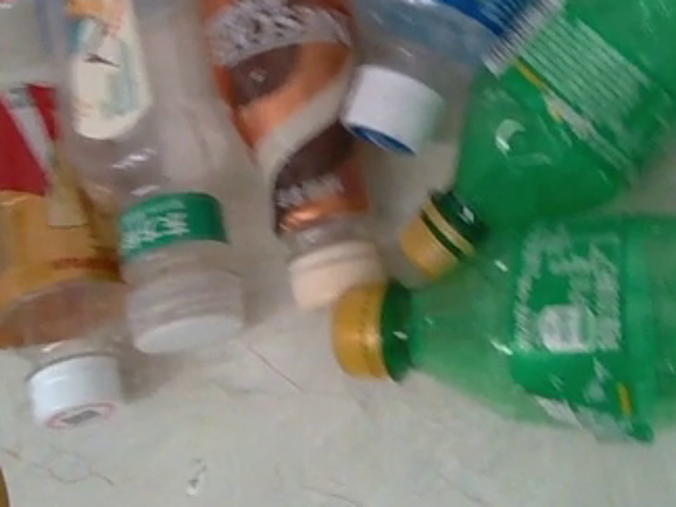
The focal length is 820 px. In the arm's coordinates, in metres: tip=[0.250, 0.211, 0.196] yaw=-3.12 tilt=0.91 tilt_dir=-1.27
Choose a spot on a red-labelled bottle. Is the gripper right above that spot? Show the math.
Red-labelled bottle: at (9, 218)
Spot straight below the gripper: (608, 500)
Gap right in the picture ≈ -0.197 m
Gap up in the picture ≈ 0.097 m
Picture right, in the arm's axes = (cos(yaw), sin(yaw)) = (cos(-3.12), sin(-3.12)) = (-1.000, -0.022)
Picture up, in the arm's axes = (-sin(yaw), cos(yaw)) = (0.022, -1.000)
Move = gap right × picture right + gap up × picture up = -0.197 × (-1.000, -0.022) + 0.097 × (0.022, -1.000) = (0.199, -0.093) m
New position = tip + move = (0.250, 0.211) + (0.199, -0.093) = (0.449, 0.118) m
Length of the move = √(0.199² + (-0.093)²) = 0.220 m
Lined up (within 0.02 m)? 0.220 ≥ 0.02, so no
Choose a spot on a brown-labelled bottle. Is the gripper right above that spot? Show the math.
Brown-labelled bottle: at (268, 61)
Spot straight below the gripper: (608, 500)
Gap right in the picture ≈ -0.093 m
Gap up in the picture ≈ 0.142 m
Picture right, in the arm's axes = (cos(yaw), sin(yaw)) = (cos(-3.12), sin(-3.12)) = (-1.000, -0.022)
Picture up, in the arm's axes = (-sin(yaw), cos(yaw)) = (0.022, -1.000)
Move = gap right × picture right + gap up × picture up = -0.093 × (-1.000, -0.022) + 0.142 × (0.022, -1.000) = (0.096, -0.140) m
New position = tip + move = (0.250, 0.211) + (0.096, -0.140) = (0.346, 0.071) m
Length of the move = √(0.096² + (-0.140)²) = 0.170 m
Lined up (within 0.02 m)? 0.170 ≥ 0.02, so no
